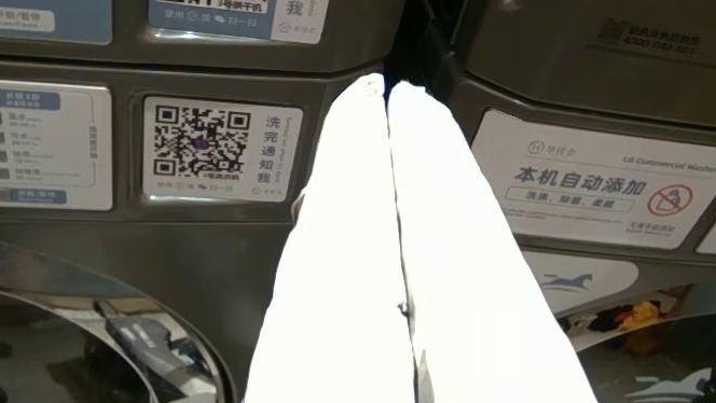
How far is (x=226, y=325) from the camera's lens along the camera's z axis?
1.988ft

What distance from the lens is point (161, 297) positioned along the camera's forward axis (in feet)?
1.84

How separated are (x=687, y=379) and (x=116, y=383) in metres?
0.58

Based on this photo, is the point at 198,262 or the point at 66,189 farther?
the point at 198,262

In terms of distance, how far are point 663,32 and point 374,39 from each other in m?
0.17

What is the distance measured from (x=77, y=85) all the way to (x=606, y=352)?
555mm

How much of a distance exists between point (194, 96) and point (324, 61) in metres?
0.08

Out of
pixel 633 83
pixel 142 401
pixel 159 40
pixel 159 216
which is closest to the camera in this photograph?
pixel 159 40

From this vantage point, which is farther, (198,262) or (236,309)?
(236,309)

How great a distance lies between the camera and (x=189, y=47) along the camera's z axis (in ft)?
1.31

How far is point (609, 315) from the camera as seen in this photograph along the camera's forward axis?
2.139 feet

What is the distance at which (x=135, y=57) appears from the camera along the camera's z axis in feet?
1.30

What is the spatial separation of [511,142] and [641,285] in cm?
21.2

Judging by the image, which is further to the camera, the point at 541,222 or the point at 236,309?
the point at 236,309

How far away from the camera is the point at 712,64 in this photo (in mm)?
451

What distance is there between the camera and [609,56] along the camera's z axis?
44.1 cm

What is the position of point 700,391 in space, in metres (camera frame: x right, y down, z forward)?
(0.369, 0.205, 0.800)

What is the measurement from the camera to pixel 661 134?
1.612ft

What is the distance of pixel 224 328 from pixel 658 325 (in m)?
0.41

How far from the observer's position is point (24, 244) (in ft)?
1.60

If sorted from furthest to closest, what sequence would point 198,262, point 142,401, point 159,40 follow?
point 142,401
point 198,262
point 159,40

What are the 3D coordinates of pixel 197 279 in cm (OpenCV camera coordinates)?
(-12.6, 6.0, 55.3)

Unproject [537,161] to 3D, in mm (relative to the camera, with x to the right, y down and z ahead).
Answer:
(124, -29, 500)
